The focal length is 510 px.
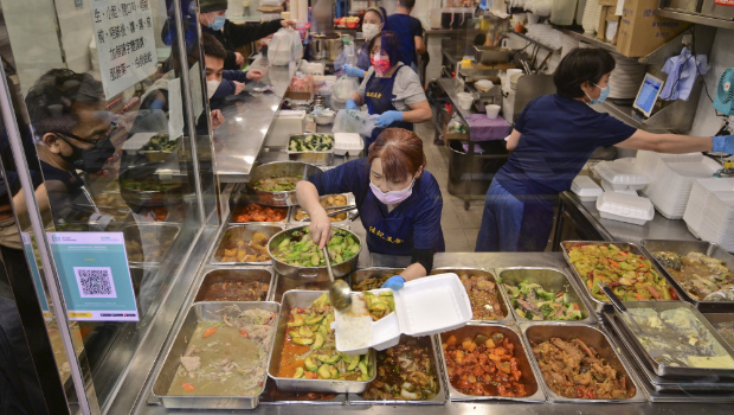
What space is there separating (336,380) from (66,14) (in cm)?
172

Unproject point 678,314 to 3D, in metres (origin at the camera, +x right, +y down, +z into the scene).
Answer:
(1.42, 0.49, 2.31)

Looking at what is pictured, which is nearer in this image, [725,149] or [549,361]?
[549,361]

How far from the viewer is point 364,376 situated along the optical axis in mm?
1923

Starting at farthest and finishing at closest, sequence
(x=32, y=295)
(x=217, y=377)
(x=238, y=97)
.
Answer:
(x=238, y=97) > (x=217, y=377) > (x=32, y=295)

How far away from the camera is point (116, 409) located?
1695 millimetres

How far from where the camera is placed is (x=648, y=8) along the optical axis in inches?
138

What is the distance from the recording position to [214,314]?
227 centimetres

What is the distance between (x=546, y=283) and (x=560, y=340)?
0.47 m

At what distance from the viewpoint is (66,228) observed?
54.8 inches

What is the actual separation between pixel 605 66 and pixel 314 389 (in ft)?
8.81

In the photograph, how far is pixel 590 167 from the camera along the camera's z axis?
4.19m

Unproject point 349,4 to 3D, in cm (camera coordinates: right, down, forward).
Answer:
(-29, -342, 855)

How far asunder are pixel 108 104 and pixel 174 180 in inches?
29.8

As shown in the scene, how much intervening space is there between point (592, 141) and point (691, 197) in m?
0.68

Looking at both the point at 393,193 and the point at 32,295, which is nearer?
the point at 32,295

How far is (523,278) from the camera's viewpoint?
269 centimetres

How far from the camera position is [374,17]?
4.91 m

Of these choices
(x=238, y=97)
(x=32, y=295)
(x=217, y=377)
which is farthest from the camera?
(x=238, y=97)

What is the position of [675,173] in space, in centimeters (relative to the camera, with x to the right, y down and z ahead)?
(200, -22, 330)

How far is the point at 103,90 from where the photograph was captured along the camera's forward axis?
1619 mm

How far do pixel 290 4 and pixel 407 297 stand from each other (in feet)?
20.1

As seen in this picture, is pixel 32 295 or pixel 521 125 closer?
pixel 32 295
